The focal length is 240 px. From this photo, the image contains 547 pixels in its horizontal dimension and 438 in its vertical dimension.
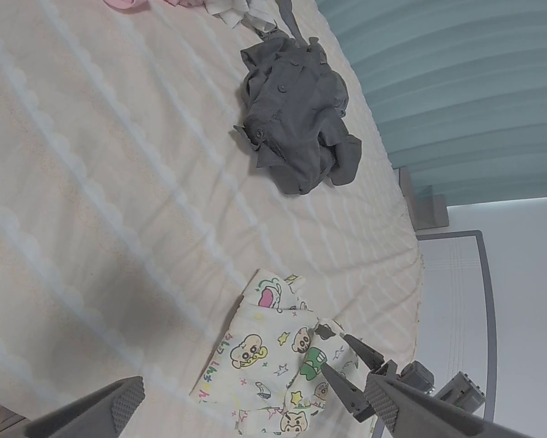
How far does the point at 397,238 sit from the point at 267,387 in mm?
843

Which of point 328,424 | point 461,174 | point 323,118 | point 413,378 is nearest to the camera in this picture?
point 413,378

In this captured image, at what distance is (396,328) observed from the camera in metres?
0.66

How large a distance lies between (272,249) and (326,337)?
158 mm

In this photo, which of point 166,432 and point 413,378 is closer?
point 166,432

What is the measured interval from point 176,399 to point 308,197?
402 mm

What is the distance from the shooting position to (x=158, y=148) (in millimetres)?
248

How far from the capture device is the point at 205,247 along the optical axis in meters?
0.27

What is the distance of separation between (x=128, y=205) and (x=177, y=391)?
0.666ft

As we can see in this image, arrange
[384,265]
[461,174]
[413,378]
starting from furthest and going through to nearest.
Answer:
[461,174]
[384,265]
[413,378]

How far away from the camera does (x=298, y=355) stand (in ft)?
1.01

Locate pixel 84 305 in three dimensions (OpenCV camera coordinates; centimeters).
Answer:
(-16.2, 6.8, 15.7)

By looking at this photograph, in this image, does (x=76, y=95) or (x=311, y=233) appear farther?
(x=311, y=233)

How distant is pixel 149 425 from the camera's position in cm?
16.4

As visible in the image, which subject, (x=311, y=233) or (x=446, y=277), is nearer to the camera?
(x=311, y=233)

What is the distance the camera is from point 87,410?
4.2cm

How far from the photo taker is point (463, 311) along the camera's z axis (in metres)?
0.94

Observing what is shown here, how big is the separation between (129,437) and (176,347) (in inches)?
4.39

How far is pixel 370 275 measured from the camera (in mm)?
669

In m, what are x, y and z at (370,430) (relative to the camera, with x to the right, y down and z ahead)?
(0.385, 0.754, 0.626)

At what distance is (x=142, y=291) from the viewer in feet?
0.66

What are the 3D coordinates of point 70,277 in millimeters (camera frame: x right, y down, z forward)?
(-170, 42, 153)

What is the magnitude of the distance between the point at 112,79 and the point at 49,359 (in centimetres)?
28.6
